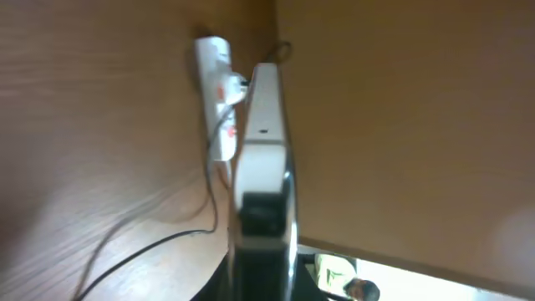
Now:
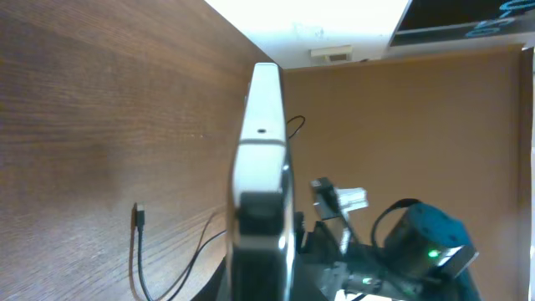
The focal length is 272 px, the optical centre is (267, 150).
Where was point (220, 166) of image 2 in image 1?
[124, 140]
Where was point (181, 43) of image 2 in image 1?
out of view
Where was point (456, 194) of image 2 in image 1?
[522, 150]
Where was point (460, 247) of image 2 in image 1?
out of view
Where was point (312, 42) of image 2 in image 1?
out of view
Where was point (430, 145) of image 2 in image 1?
[491, 78]
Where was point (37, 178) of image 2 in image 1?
out of view
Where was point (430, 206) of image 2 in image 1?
out of view
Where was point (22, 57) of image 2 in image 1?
out of view
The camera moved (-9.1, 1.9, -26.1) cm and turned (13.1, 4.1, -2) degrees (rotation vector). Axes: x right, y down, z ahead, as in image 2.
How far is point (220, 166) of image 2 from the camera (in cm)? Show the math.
Same point in image 1: (124, 140)
Lens distortion: small
Corrected for the turn = (124, 140) rotated by (-13.1, -4.1, 2) degrees = (95, 198)
Shift in x = 95 - 220 = -125 px
Pixels from centre = 95 - 267 = -172 px
Depth = (focal length * move right - pixels from centre * move ahead) / shift = (272 * (-9.1) - (-172) * (-26.1)) / (-125) = (-2475.2 - 4489.2) / (-125) = -6964.4 / (-125) = 55.7 cm
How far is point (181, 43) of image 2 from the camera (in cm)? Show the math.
Same point in image 1: out of view, so can't triangulate
Estimated depth: about 43.2 cm
